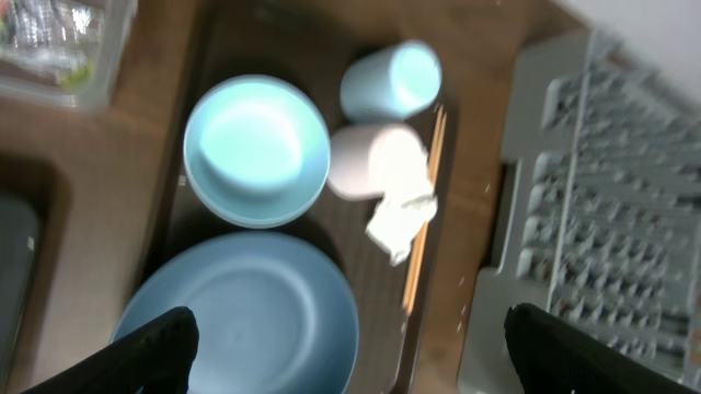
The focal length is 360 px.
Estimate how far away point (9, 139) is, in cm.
25.7
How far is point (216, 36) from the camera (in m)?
0.317
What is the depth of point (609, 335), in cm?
57.1
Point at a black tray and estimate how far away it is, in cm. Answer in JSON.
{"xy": [259, 37], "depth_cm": 33.5}
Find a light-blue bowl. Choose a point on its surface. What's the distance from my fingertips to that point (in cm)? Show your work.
Where the fingertips would meet: pixel (349, 323), depth ≈ 9.5 cm
Light-blue bowl: pixel (256, 149), depth ≈ 33.5 cm
Ahead = object depth - fingertip depth = 33.5 - 9.5 = 24.0 cm
Right of the fingertips ≈ -9.0 cm
Down from the fingertips ≈ -7.9 cm
Straight-line distance = √(ahead² + right² + down²) = √(24.0² + (-9.0)² + (-7.9)²) = 26.8 cm
